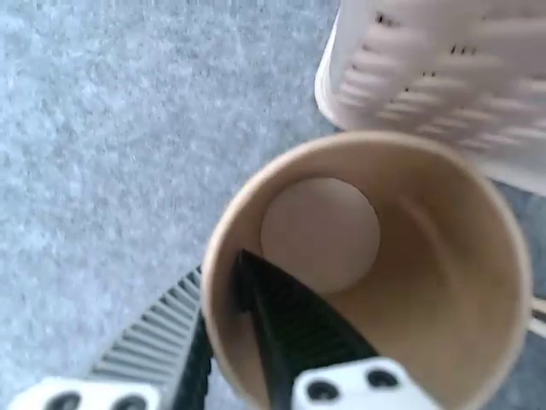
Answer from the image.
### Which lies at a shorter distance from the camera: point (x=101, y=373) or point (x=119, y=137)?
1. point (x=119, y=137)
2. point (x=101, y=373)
2.

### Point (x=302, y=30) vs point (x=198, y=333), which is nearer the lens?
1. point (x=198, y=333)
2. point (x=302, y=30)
1.

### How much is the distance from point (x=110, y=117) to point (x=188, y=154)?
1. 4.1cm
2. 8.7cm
1.

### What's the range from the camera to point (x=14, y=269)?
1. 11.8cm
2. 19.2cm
2.

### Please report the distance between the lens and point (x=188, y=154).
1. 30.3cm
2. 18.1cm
2.

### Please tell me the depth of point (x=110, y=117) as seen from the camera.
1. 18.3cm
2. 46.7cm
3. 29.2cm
1.

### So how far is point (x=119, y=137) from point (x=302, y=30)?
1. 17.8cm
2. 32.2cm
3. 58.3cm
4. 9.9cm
4.

